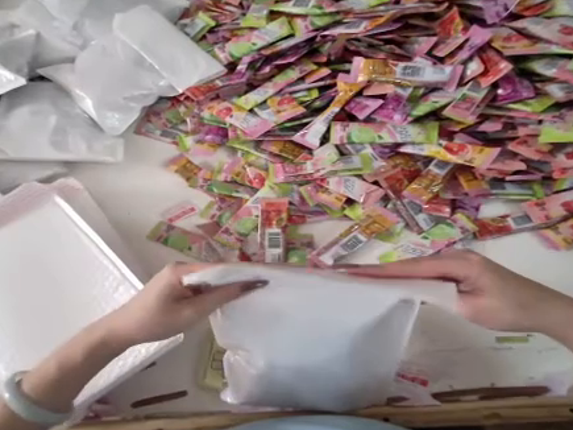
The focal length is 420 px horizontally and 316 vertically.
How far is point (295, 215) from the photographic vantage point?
0.495 metres

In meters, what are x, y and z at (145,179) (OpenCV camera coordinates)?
(-0.182, -0.060, 0.524)

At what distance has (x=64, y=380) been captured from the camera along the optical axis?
284 millimetres

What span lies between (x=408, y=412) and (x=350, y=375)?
0.095 metres

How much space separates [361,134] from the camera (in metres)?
0.482

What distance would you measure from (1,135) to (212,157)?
0.853 ft

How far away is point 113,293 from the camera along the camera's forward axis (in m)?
0.396

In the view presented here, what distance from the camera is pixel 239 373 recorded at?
0.367 metres

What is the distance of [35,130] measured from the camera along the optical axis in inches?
19.23

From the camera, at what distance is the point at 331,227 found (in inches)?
19.66

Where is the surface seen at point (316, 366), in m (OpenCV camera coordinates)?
(0.023, 0.162, 0.342)

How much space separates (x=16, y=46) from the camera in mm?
529

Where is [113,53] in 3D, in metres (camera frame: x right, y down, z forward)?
(-0.225, -0.275, 0.524)

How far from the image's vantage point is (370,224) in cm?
48.8

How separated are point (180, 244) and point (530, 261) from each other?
395mm
